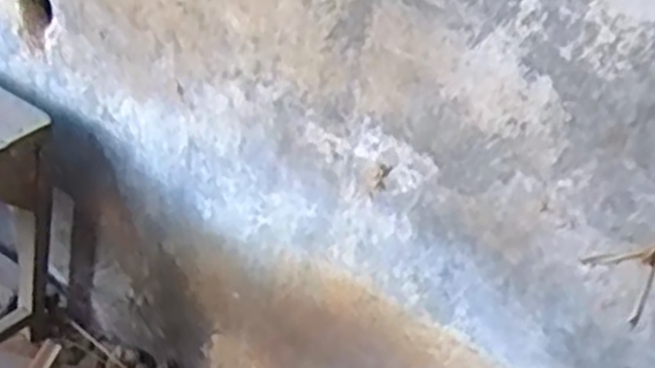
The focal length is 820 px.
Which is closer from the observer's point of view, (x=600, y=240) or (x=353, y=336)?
(x=600, y=240)

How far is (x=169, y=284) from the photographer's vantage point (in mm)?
1214

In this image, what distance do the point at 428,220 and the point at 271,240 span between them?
0.225 metres

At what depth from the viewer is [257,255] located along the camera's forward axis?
1074 mm

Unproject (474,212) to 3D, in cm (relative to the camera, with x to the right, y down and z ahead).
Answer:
(15.4, 3.1, 89.5)

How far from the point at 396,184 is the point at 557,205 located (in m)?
0.172

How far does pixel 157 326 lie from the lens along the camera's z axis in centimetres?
128.3

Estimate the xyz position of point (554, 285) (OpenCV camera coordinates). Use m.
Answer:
(0.235, 0.109, 0.890)

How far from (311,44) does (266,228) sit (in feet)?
0.857

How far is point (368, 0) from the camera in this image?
0.842m

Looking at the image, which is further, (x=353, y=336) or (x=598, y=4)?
(x=353, y=336)

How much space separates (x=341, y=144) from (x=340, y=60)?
98 millimetres

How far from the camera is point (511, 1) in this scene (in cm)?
77.9

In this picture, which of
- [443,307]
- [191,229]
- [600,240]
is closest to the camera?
[600,240]

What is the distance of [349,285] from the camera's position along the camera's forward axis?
1.025 metres

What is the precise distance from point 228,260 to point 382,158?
11.60 inches

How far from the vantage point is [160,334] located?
1.285 metres

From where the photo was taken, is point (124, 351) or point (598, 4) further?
point (124, 351)

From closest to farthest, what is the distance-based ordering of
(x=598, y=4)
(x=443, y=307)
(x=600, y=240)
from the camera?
(x=598, y=4)
(x=600, y=240)
(x=443, y=307)

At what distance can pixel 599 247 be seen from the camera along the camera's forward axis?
0.845 meters

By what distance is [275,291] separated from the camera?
108.8 cm

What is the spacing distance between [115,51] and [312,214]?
0.333 meters

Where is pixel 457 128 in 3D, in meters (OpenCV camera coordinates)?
(0.129, -0.055, 0.862)
